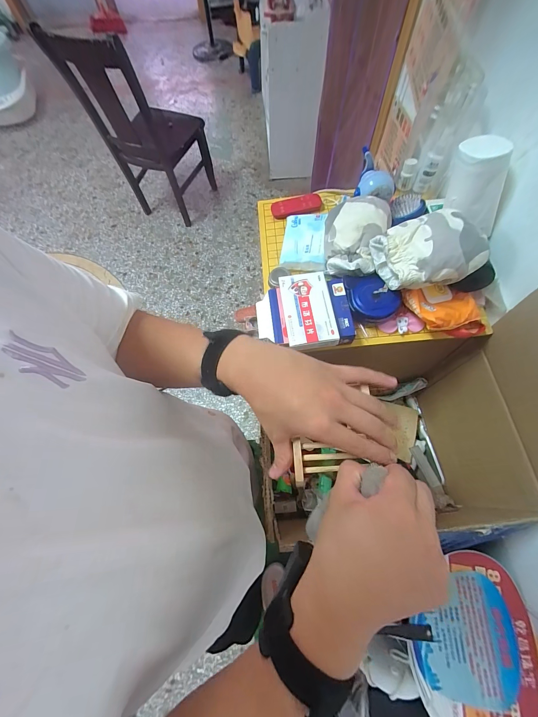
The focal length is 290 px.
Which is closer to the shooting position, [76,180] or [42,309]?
[42,309]

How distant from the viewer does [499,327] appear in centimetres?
46.2

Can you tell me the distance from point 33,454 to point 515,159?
65.3 cm

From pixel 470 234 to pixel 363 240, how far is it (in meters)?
0.14

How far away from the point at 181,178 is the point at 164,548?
2171 mm

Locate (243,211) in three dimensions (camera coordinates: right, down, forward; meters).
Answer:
(-0.156, -0.916, 1.778)

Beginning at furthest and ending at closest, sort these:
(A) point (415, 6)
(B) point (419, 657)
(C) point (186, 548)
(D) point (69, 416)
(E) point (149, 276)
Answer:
(E) point (149, 276) → (A) point (415, 6) → (B) point (419, 657) → (C) point (186, 548) → (D) point (69, 416)

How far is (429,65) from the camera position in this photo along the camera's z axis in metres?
0.60

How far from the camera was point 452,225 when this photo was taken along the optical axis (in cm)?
40.7

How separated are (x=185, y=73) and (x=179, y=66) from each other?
0.157 ft

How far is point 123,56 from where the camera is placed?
0.91 meters

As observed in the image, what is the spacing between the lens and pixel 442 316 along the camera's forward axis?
1.448 ft

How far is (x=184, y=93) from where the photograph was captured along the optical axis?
82.55 inches

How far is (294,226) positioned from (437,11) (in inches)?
19.34

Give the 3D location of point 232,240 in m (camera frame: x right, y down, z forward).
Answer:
(-0.213, -0.697, 1.689)

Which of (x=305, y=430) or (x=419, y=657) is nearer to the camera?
(x=305, y=430)

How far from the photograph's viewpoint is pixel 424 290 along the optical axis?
1.516 feet

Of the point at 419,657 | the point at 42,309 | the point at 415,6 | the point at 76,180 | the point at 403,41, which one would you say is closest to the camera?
the point at 42,309

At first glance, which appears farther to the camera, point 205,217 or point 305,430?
point 205,217

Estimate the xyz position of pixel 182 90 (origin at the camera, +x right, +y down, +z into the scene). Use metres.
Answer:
(-0.623, -1.926, 2.052)

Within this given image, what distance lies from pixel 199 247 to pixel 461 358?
1545 millimetres

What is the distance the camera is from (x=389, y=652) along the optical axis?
0.44m

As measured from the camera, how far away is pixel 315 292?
18.30 inches
